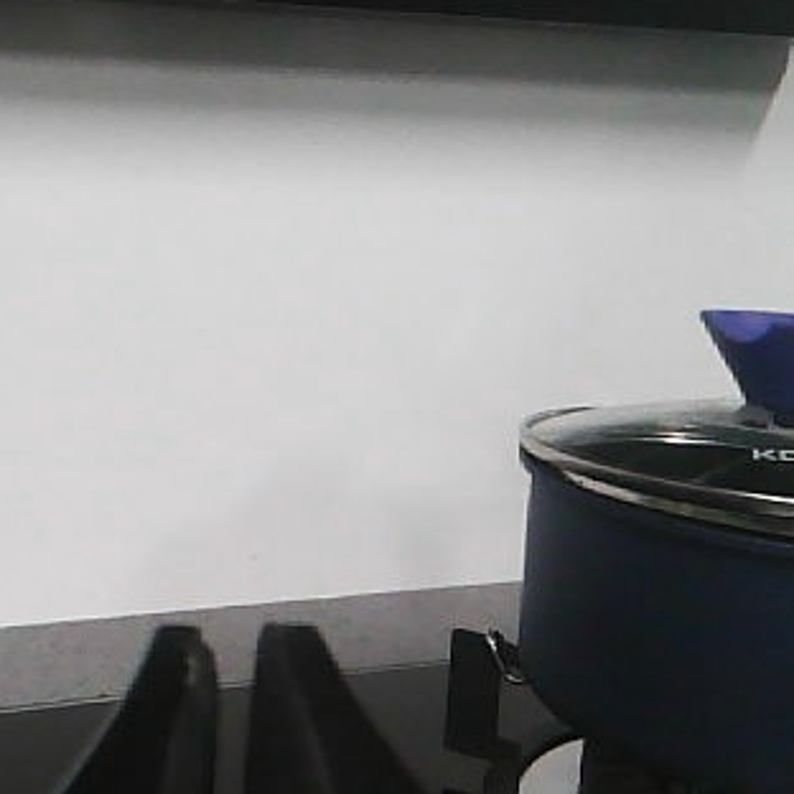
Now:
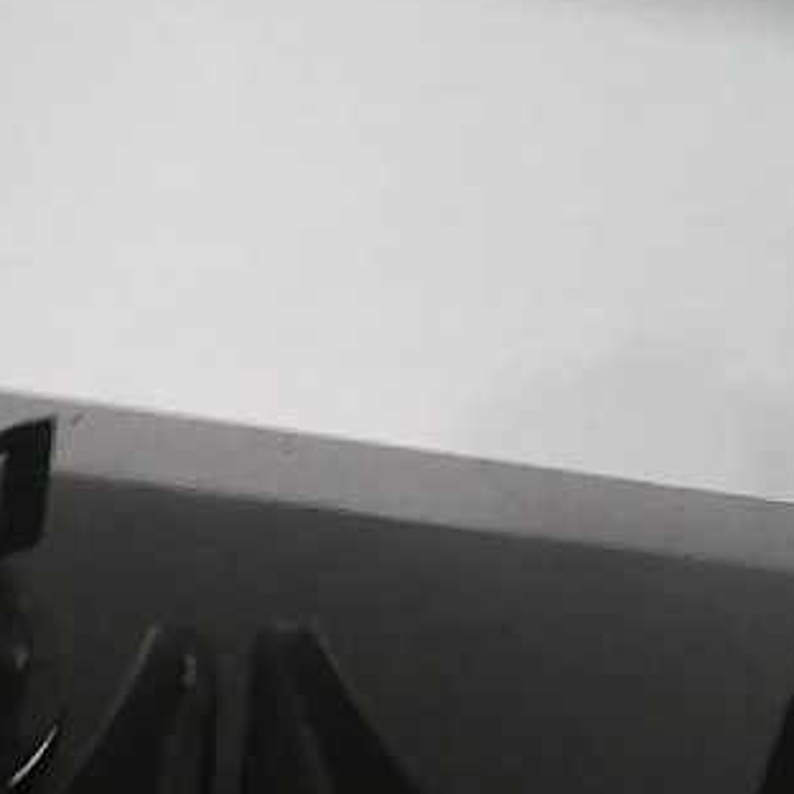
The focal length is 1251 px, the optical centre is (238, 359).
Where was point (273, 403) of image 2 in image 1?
out of view
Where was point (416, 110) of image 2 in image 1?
[19, 303]
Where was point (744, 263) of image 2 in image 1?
[349, 383]
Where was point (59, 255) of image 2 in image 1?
out of view
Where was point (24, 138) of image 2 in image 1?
out of view
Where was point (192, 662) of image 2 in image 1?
on the gripper
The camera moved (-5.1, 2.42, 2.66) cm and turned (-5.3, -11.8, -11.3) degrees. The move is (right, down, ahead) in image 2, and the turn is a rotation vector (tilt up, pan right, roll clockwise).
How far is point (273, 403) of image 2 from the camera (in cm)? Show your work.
In image 1: out of view, so can't triangulate
Depth by eye: about 62.4 cm
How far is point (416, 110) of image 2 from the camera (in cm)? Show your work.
In image 1: (19, 303)
Lens distortion: small
Corrected for the turn = (19, 303) rotated by (5.3, 11.8, 11.3) degrees = (303, 172)
Parallax in x = 303 - 416 = -113 px
Pixels from centre = 303 - 238 = 65 px
Depth = (focal length * move right - pixels from centre * move ahead) / parallax = (1251 * (-5.1) - 65 * 2.66) / (-113) = (-6380.1 - 172.9) / (-113) = -6553 / (-113) = 58.0 cm
